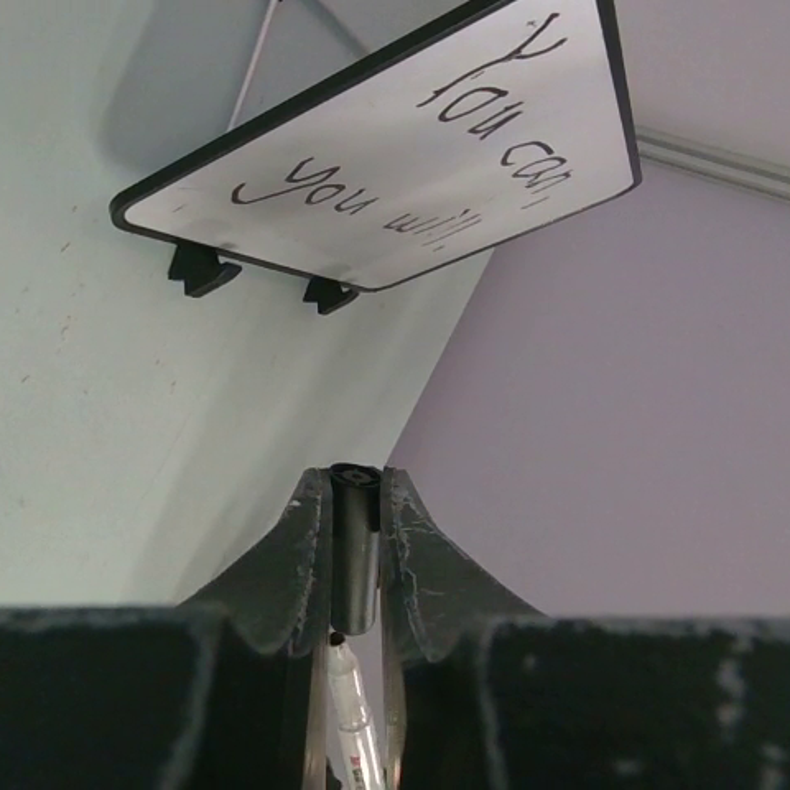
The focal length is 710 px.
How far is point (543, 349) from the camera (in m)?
0.864
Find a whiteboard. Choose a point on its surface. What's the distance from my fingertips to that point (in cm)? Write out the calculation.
Where the fingertips would meet: pixel (361, 487), depth ~ 14.9 cm
Whiteboard: pixel (463, 139), depth ~ 31.3 cm
Forward = object depth - fingertip depth = 31.3 - 14.9 = 16.4 cm
Right of the fingertips ~ 4.3 cm
Down from the fingertips ~ -13.3 cm
Distance = sqrt(forward**2 + right**2 + down**2) = sqrt(16.4**2 + 4.3**2 + (-13.3)**2) = 21.5 cm
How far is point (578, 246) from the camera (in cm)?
88.1
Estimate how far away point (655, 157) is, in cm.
86.1
